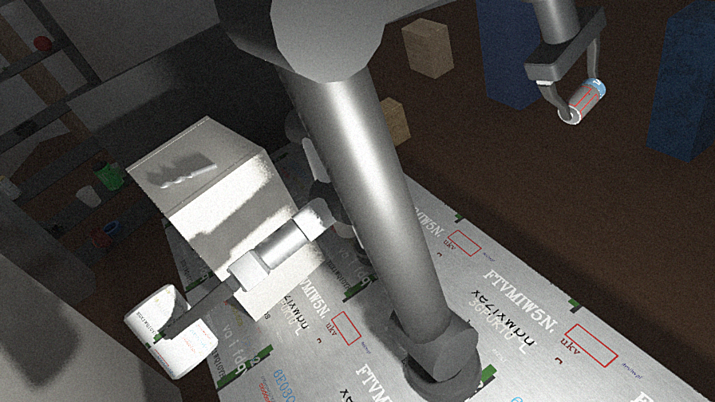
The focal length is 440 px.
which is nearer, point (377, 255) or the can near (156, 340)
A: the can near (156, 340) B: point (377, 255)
B: point (377, 255)
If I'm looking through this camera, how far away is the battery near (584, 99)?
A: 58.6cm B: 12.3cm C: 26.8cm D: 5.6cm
A: 58.6cm
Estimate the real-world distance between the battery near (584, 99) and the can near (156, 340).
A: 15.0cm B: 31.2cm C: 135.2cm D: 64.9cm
D: 64.9cm
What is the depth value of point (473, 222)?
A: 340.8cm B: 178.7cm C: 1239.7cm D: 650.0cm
B: 178.7cm
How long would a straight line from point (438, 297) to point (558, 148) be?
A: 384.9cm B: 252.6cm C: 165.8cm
C: 165.8cm
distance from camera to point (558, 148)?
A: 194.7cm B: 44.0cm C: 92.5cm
A: 194.7cm
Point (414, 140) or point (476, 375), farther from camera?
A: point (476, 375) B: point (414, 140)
B: point (414, 140)
